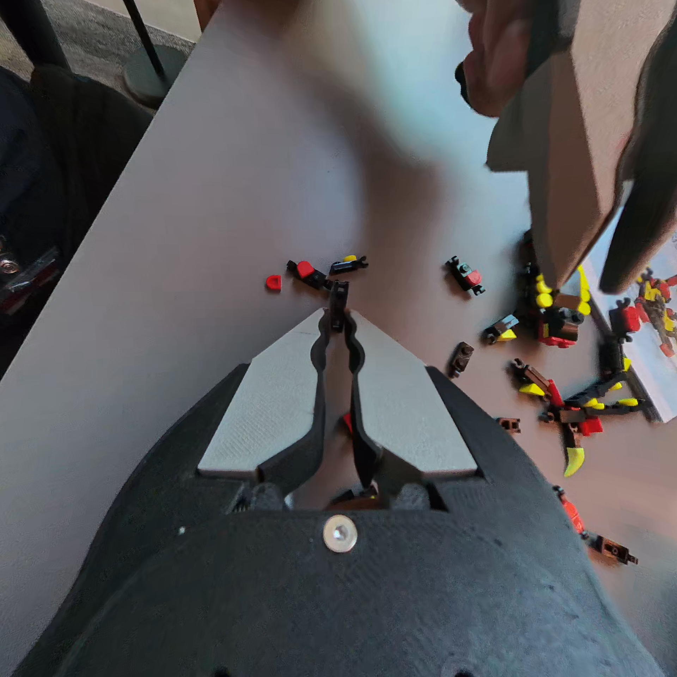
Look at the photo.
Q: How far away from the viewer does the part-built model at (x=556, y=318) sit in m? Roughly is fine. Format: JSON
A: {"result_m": 0.16}
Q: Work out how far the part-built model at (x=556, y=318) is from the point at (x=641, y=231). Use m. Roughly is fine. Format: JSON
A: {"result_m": 0.08}
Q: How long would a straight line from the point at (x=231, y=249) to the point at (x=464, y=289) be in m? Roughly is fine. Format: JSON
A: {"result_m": 0.14}
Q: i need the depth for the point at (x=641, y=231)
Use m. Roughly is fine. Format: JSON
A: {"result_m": 0.09}
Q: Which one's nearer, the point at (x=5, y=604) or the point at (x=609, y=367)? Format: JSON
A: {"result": "point at (x=5, y=604)"}
